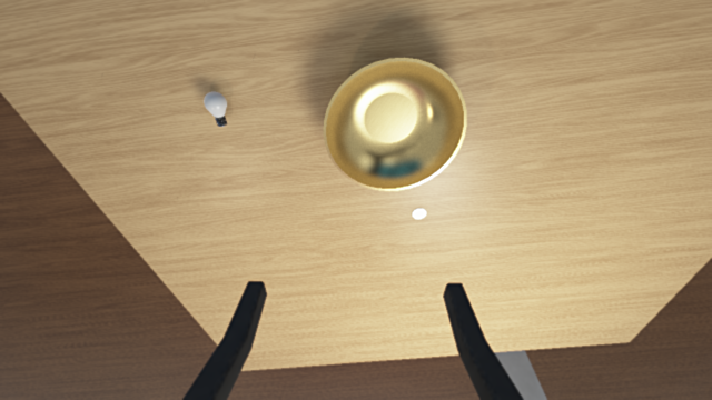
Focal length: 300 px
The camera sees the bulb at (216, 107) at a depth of 12.8 inches.
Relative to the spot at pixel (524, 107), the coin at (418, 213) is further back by 4.0 inches.
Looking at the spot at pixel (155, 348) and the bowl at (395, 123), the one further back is the spot at pixel (155, 348).
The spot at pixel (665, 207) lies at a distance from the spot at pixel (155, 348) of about 107.7 inches.
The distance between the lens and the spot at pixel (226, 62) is 12.6 inches.
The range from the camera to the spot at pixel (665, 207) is 18.3 inches.
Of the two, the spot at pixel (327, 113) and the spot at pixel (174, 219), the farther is the spot at pixel (174, 219).
